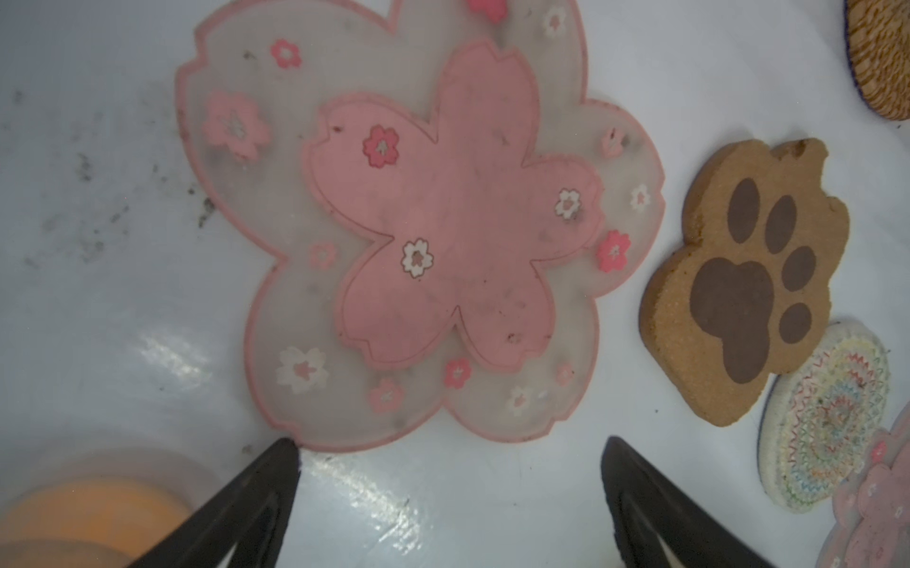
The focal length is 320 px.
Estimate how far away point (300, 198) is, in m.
0.089
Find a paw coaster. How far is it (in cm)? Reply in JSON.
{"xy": [734, 312], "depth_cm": 14.3}
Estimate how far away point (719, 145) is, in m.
0.132
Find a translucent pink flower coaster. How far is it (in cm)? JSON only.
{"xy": [409, 150], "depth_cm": 9.5}
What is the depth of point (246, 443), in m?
0.093
